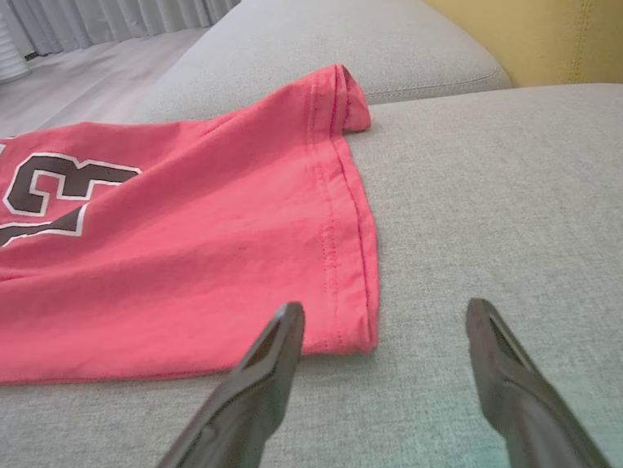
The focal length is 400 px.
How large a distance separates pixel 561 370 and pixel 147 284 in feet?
0.568

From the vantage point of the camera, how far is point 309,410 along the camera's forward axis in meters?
0.137

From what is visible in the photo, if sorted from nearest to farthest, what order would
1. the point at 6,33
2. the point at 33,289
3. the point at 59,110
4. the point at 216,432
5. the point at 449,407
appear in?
the point at 216,432 → the point at 449,407 → the point at 33,289 → the point at 59,110 → the point at 6,33

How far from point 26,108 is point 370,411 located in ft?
8.900

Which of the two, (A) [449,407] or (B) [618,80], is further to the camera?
(B) [618,80]

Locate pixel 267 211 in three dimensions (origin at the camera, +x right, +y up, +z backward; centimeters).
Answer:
(-2.3, 1.2, -22.7)

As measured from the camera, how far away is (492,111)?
316 mm

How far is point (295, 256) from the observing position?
0.622 ft

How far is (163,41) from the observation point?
3214 millimetres

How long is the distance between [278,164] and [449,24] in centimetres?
59.0

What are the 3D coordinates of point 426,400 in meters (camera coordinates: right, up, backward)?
(0.039, -0.058, -0.130)

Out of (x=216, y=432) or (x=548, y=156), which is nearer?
(x=216, y=432)

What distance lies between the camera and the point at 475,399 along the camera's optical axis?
4.96 inches

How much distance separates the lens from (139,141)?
0.982ft

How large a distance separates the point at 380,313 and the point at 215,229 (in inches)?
4.01

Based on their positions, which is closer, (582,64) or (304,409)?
(304,409)

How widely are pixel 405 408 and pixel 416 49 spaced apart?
1.871 feet

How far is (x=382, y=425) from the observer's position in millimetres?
127

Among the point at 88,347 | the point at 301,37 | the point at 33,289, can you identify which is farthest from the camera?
the point at 301,37

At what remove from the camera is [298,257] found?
189 mm

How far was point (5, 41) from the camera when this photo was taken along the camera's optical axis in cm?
293.7

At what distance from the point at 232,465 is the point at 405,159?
0.227 meters

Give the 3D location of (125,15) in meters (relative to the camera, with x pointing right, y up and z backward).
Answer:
(-1.412, 1.679, -3.526)
